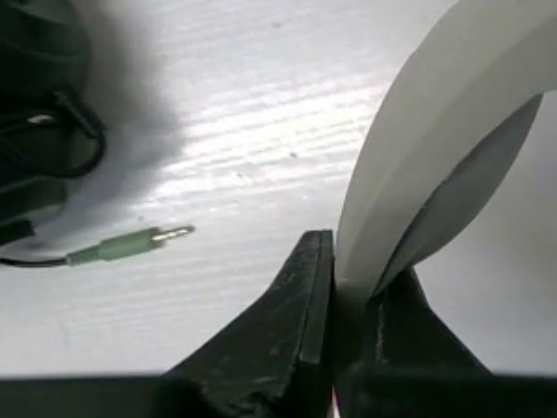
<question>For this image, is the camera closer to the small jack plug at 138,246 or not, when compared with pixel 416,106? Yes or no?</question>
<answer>No</answer>
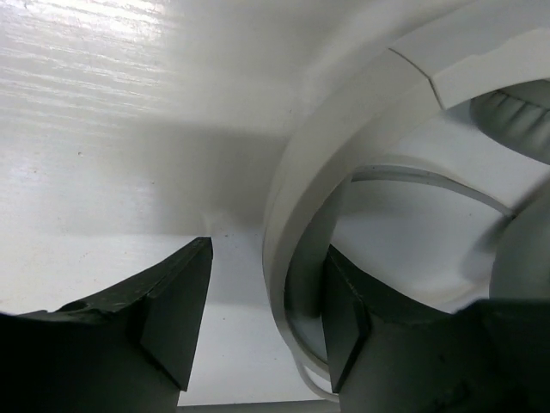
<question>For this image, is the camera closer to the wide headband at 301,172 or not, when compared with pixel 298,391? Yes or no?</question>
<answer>Yes</answer>
